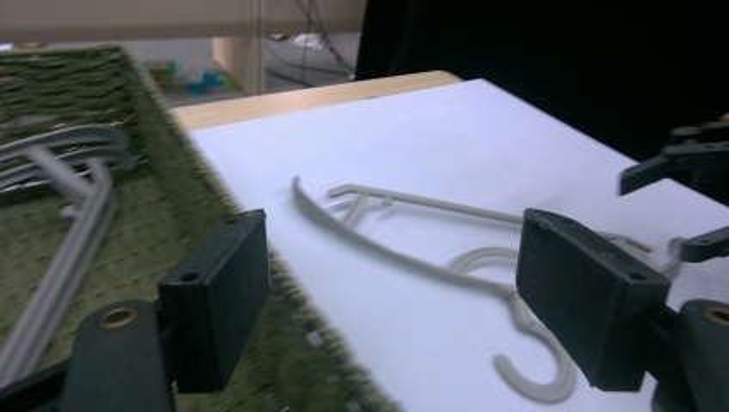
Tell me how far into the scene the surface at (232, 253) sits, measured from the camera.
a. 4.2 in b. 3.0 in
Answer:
b.
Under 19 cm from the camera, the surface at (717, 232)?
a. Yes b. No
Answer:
b.
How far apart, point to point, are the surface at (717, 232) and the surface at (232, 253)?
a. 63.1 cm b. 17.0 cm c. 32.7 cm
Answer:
c.
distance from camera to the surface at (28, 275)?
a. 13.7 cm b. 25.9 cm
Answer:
b.
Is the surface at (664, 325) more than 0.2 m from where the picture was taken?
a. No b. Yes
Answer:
a.
